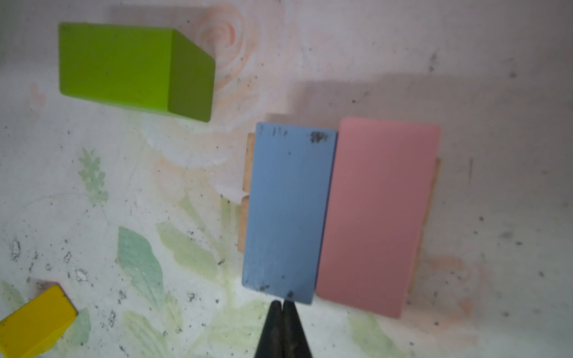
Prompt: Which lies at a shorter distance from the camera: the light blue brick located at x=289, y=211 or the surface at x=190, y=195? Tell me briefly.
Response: It looks like the light blue brick located at x=289, y=211 is nearer.

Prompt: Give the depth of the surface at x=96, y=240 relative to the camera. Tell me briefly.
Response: Roughly 141 millimetres.

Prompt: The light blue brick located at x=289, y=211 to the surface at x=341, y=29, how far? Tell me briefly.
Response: Around 77 millimetres.

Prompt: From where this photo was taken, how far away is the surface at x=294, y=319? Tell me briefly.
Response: 78 millimetres or so.

